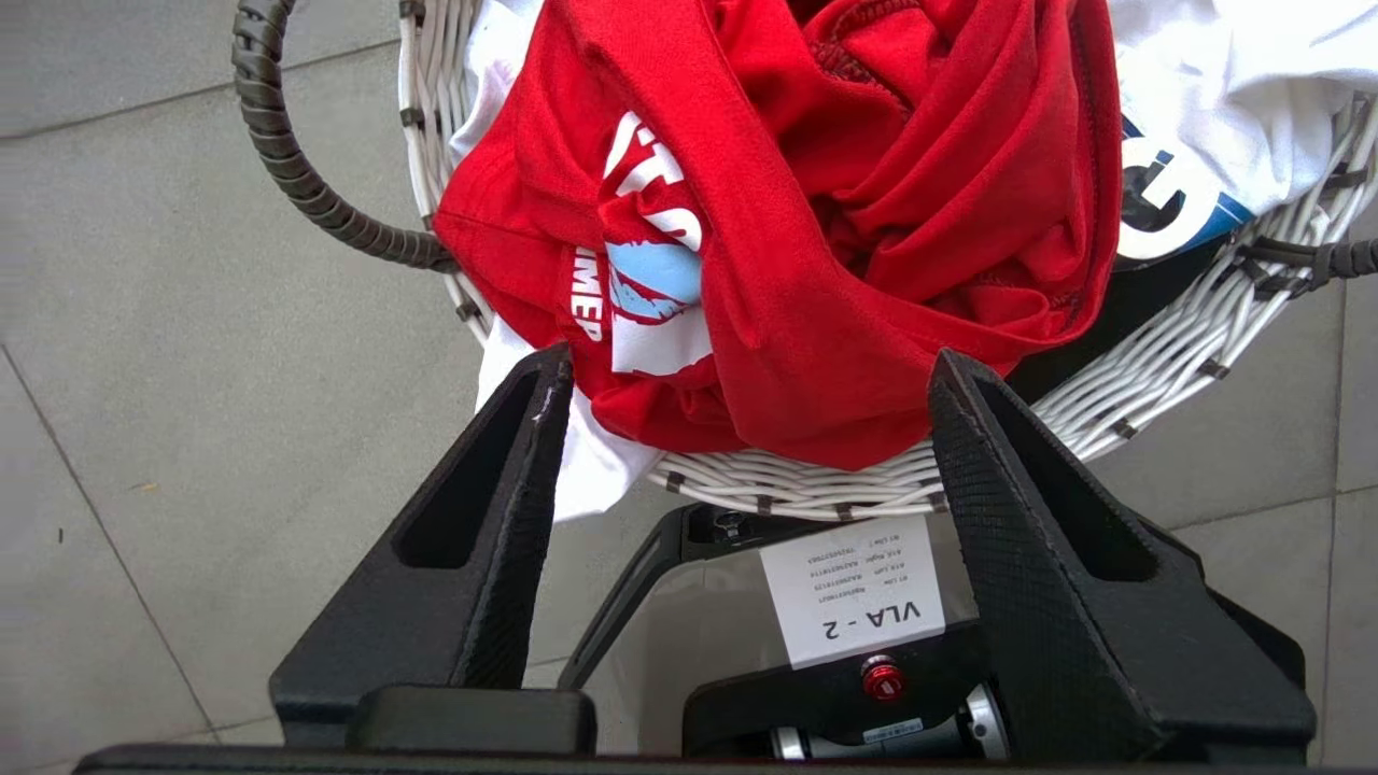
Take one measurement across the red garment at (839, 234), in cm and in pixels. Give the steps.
True span ≈ 24.4 cm
Edge pixels: (438, 234), (1115, 234)
Span in pixels = 1115 - 438 = 677 px
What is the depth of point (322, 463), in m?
0.693
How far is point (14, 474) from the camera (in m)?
0.674
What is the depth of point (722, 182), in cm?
18.0
